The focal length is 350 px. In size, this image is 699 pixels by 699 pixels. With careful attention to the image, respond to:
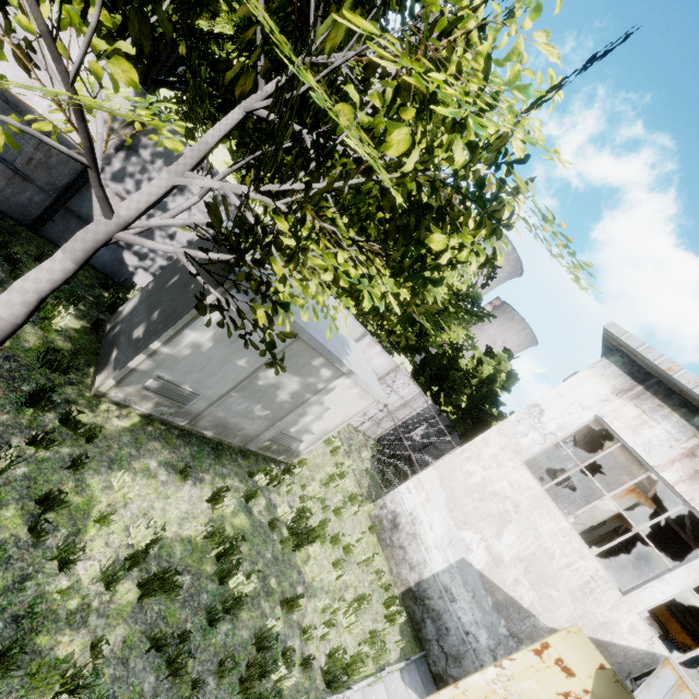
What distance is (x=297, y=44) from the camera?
2.85 metres

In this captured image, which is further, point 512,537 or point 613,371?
point 613,371

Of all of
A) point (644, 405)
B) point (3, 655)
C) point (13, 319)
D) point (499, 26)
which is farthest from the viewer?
point (644, 405)

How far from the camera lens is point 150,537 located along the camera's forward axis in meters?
5.07

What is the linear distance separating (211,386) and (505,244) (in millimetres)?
5762

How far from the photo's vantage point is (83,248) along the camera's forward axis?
392cm

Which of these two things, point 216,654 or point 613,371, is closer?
point 216,654

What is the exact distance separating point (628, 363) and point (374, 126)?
11.4m

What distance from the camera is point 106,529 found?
4.97 meters

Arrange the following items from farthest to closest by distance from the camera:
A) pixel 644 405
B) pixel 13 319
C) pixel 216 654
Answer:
pixel 644 405 → pixel 216 654 → pixel 13 319

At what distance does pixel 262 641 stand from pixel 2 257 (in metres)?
8.05

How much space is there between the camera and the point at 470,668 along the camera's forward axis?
362 inches

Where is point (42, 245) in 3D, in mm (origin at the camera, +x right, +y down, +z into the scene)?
(-6443, -2186, 7324)

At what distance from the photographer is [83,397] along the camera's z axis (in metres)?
5.95

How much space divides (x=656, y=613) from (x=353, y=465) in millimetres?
23320

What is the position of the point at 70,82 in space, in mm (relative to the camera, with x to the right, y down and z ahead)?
(-2062, -1973, 2582)

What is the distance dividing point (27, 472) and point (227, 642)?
3837mm

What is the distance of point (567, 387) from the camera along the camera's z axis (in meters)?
11.2

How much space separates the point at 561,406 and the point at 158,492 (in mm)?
11156

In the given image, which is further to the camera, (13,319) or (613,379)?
(613,379)

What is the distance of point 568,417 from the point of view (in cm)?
1076

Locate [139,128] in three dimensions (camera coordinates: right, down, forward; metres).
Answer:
(-2.58, -2.72, 4.29)

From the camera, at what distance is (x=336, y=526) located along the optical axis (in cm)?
1022
